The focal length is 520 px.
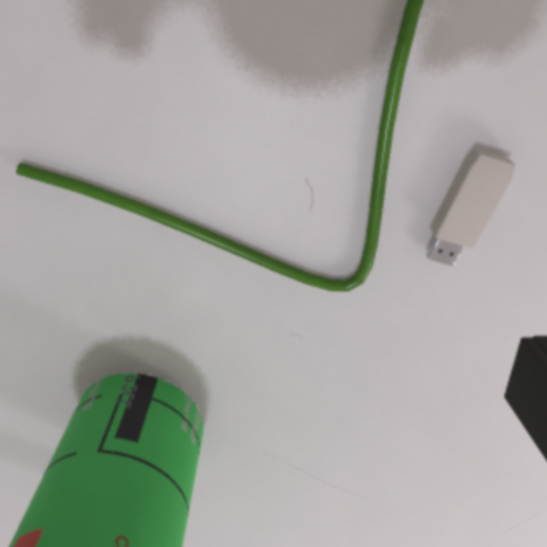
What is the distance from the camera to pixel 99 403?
0.268m

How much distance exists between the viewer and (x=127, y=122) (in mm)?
216

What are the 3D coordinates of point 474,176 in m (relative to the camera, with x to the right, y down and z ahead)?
(0.082, -0.040, 0.215)

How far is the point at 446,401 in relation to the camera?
0.294m

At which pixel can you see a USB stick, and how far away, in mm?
[470,205], 222 mm

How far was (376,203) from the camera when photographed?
0.227 metres

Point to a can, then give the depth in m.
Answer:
(103, 528), 0.212 m

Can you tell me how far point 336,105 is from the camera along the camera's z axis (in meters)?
0.211

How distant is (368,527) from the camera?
351mm

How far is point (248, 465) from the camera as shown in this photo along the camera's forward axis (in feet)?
1.070

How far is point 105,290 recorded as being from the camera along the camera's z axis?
263mm
